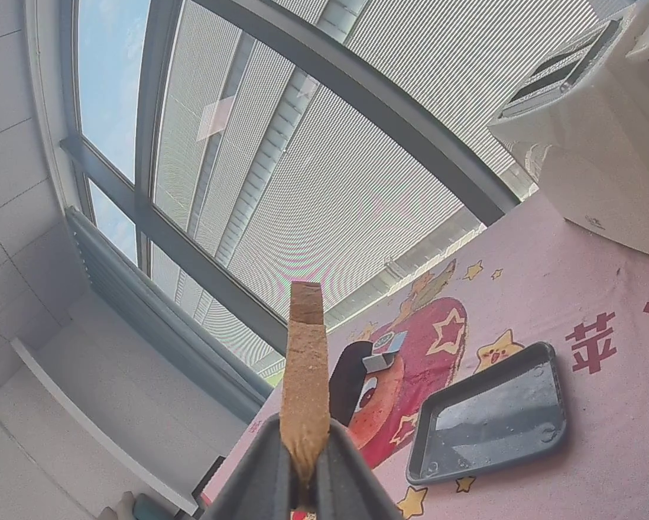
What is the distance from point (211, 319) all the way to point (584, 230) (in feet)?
8.37

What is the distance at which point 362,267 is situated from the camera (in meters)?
1.28

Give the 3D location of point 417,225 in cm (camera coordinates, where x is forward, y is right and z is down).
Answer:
(102.8, 31.9, -11.9)

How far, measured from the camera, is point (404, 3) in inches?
24.93

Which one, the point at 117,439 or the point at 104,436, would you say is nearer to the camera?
the point at 104,436

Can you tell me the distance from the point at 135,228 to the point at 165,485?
8.806 ft

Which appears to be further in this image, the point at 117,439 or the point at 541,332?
the point at 117,439

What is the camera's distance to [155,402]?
3.21 meters

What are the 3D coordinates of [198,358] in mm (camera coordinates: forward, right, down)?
(2291, -1006, 796)

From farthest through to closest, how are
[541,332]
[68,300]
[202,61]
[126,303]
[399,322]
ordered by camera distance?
[68,300] > [126,303] > [202,61] > [399,322] > [541,332]

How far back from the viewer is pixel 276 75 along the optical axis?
0.91 m

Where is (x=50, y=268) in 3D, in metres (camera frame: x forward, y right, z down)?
(2.406, -2.749, 0.087)

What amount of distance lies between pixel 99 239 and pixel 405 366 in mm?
2703

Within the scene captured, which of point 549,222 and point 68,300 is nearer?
point 549,222

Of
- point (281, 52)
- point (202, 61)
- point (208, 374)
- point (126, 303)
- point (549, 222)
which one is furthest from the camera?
point (126, 303)

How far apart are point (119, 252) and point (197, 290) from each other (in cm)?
75.3

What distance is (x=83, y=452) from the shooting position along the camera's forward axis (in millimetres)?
2572

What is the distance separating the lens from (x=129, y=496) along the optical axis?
2511 millimetres

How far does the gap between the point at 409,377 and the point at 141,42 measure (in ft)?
5.31

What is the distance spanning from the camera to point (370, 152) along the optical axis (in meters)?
0.94

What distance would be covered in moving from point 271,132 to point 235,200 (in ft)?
1.46

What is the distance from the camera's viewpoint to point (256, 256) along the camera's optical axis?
1.61 m

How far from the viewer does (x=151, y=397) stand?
10.563 ft
